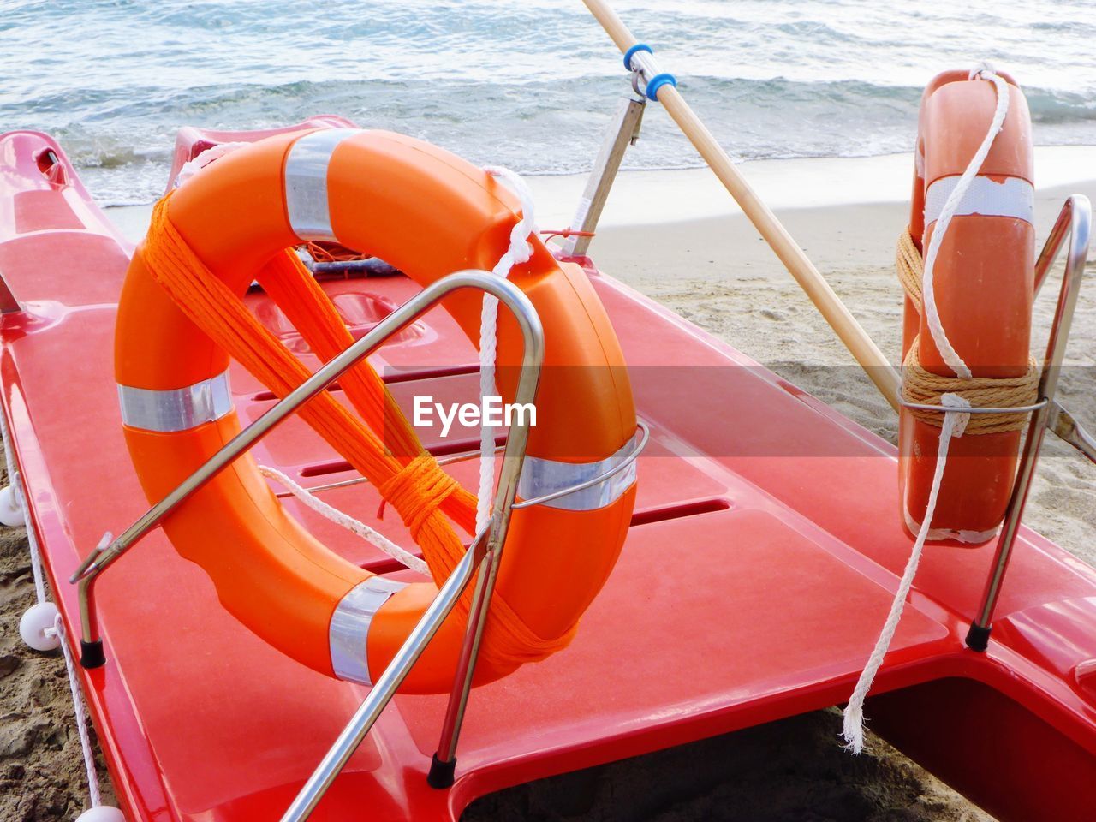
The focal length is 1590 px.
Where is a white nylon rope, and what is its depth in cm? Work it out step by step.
Pixel: (950, 419)
Opposite edges: (863, 747), (994, 74)
Apparent size = sqrt((994 - 863)^2 + (747 - 74)^2) = 686 px
Physical size: about 93.4 cm
Distance = focal length * physical size / apparent size = 1590 * 93.4 / 686 = 216.5 cm
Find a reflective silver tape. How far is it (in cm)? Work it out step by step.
Pixel: (576, 474)
Opposite edges: (517, 488), (634, 473)
Apparent size = sqrt((634 - 517)^2 + (488 - 473)^2) = 118 px
Physical size: about 14.5 cm
Distance = focal length * physical size / apparent size = 1590 * 14.5 / 118 = 195.4 cm
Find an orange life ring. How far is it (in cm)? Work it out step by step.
Pixel: (426, 247)
Opposite edges: (234, 155), (519, 664)
Apparent size = sqrt((519 - 234)^2 + (664 - 155)^2) = 583 px
Physical size: about 73.7 cm
Distance = focal length * physical size / apparent size = 1590 * 73.7 / 583 = 201.0 cm
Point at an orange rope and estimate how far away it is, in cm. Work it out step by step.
Pixel: (333, 418)
Opposite edges: (159, 204), (554, 651)
Apparent size = sqrt((554 - 159)^2 + (651 - 204)^2) = 597 px
Physical size: about 77.8 cm
Distance = focal length * physical size / apparent size = 1590 * 77.8 / 597 = 207.2 cm
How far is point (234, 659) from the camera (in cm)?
228.6
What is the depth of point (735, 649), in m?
2.380
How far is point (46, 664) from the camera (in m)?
2.920
